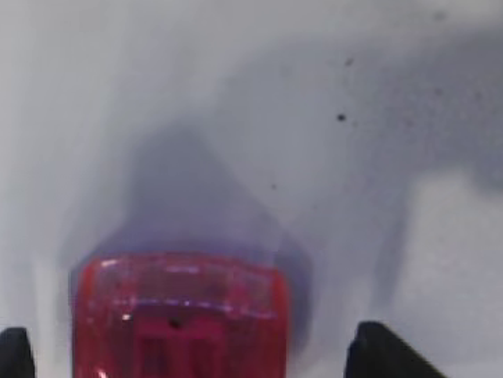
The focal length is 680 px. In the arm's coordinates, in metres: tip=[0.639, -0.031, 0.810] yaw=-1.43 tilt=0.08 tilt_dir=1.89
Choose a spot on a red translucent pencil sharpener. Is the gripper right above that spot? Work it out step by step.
Red translucent pencil sharpener: at (181, 338)
Where the gripper would land: (184, 343)
Gap right in the picture ≈ 0.000 m
Gap up in the picture ≈ 0.005 m
Picture right, in the arm's axes = (cos(yaw), sin(yaw)) = (cos(-1.43), sin(-1.43)) = (0.140, -0.990)
Picture up, in the arm's axes = (-sin(yaw), cos(yaw)) = (0.990, 0.140)
Move = gap right × picture right + gap up × picture up = 0.000 × (0.140, -0.990) + 0.005 × (0.990, 0.140) = (0.005, 0.001) m
Target = tip + move = (0.639, -0.031) + (0.005, 0.001) = (0.644, -0.030) m
Distance to move = √(0.005² + 0.001²) = 0.005 m
Lined up (within 0.02 m)? 0.005 < 0.02, so yes
